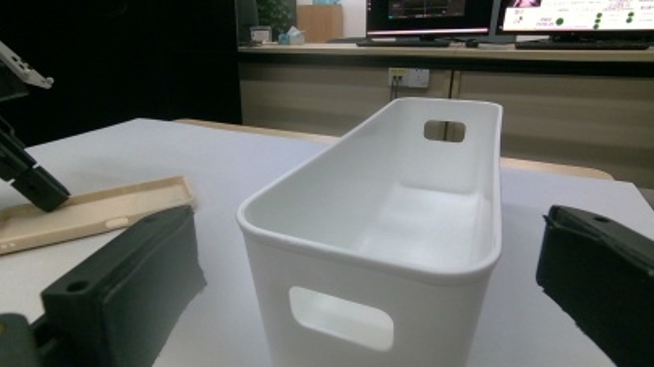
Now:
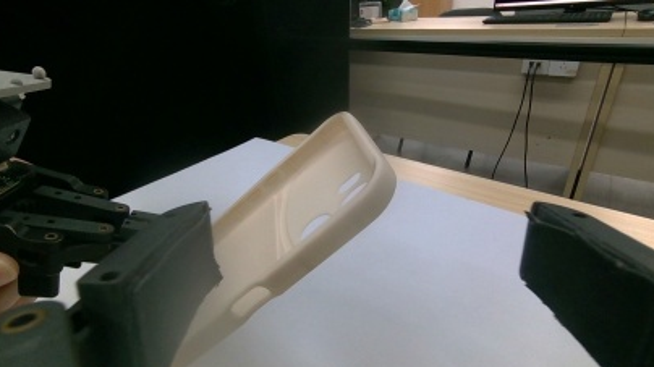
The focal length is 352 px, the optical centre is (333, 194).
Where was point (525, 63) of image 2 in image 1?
[390, 77]
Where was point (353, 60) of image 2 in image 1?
[246, 77]
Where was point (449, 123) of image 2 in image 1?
[336, 131]
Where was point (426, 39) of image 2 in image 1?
[305, 53]
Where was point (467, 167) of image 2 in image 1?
hidden
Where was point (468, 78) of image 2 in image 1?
[348, 91]
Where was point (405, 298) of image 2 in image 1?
[249, 189]
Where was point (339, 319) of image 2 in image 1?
[194, 202]
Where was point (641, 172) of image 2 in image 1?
hidden
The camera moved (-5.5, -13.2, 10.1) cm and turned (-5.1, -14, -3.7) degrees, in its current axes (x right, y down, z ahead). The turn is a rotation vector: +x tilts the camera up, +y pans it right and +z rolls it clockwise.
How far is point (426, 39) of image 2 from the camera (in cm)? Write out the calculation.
In image 1: (305, 53)
Lens distortion: small
Without the rotation = (305, 53) rotated by (5.1, 14, 3.7) degrees = (403, 14)
Disparity in y = 14 - 39 = -25 px
Pixels from centre = 14 - 194 = -180 px
Depth = (focal length * move down - pixels from centre * move ahead) / disparity = (352 * (-13.2) - (-180) * 10.1) / (-25) = (-4646.4 - (-1818)) / (-25) = -2828.4 / (-25) = 113.1 cm
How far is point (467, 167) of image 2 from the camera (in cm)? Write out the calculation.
In image 1: hidden, so can't triangulate
Estimated depth ≈ 186.7 cm
